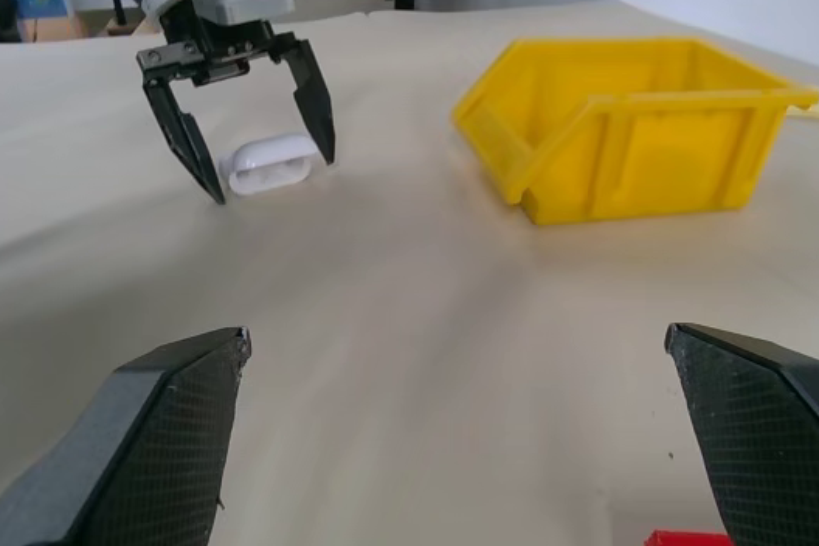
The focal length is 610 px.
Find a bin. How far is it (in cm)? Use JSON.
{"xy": [585, 129], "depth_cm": 31.8}
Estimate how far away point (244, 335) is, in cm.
10.3
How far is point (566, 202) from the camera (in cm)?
35.3
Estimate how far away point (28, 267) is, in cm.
32.3
